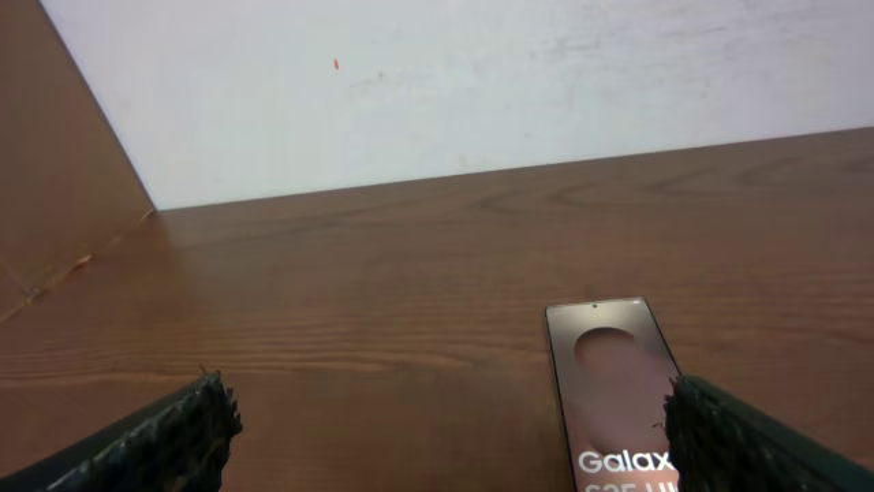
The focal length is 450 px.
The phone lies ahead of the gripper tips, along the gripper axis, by 16 cm.
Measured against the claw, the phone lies right.
